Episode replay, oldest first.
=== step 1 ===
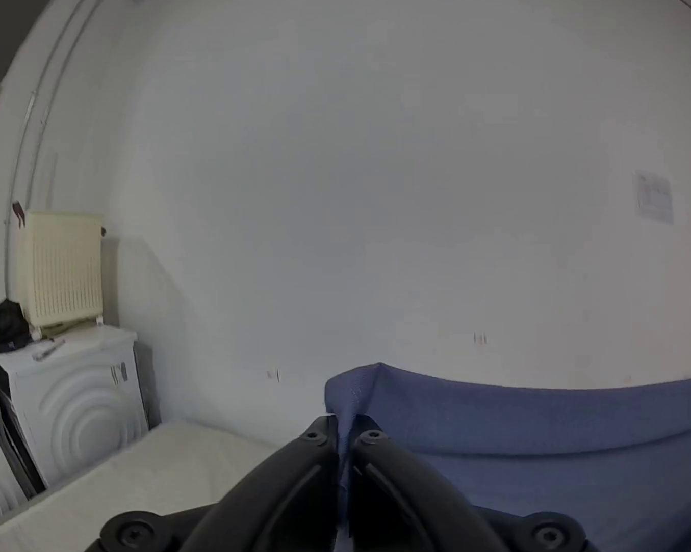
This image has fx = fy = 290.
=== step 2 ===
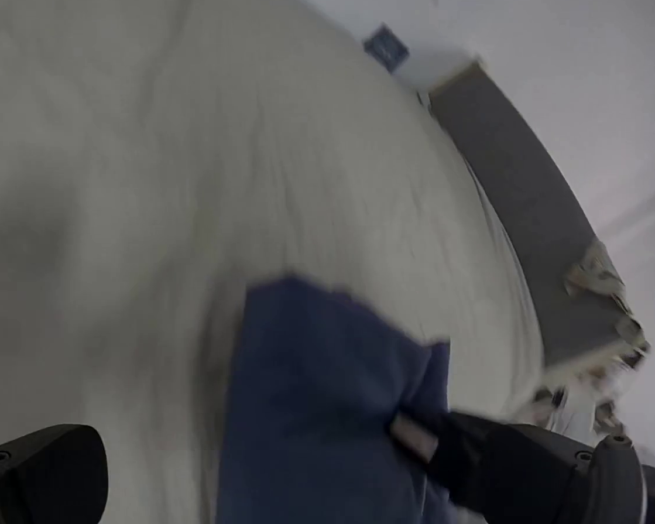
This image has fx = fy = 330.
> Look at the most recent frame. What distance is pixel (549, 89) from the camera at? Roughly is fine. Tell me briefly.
About 1374 millimeters from the camera.
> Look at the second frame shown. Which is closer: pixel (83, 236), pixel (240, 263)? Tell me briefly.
Pixel (83, 236), I think.
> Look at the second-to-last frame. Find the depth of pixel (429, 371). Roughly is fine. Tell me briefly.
809 millimeters or so.
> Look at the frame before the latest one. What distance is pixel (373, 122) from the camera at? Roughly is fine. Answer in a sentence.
Its depth is about 814 millimeters.
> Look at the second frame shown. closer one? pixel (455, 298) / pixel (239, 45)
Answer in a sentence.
Pixel (239, 45) is closer to the camera.
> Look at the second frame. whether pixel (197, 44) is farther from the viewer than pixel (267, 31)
no
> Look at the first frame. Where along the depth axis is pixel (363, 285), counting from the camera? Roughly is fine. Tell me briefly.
846 millimeters.
